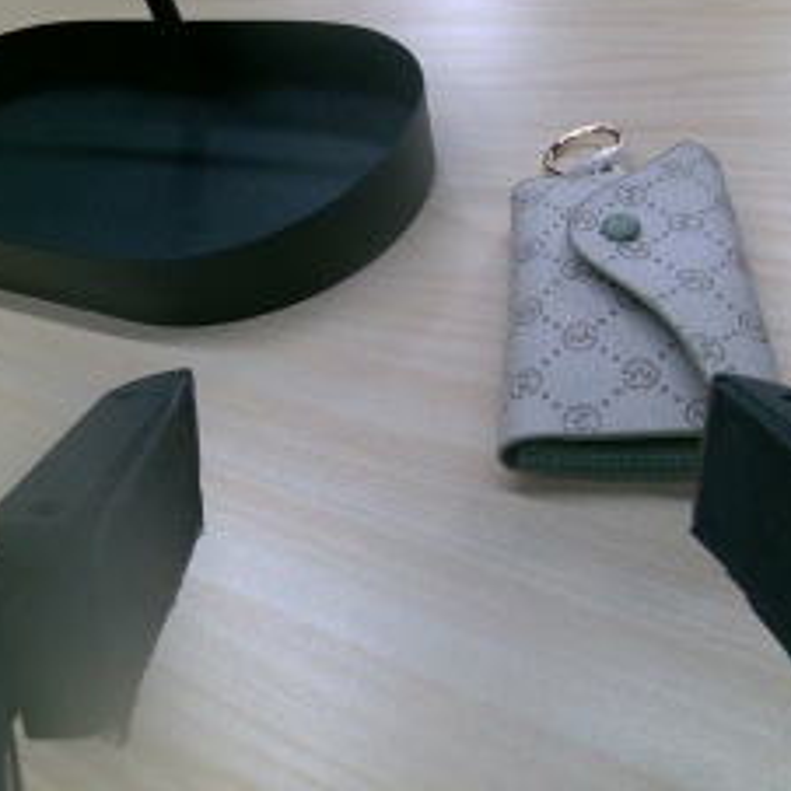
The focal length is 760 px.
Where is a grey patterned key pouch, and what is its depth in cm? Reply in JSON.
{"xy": [635, 320], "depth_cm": 18.9}
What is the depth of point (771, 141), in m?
0.260
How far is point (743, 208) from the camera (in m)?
0.242
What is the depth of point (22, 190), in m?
0.340
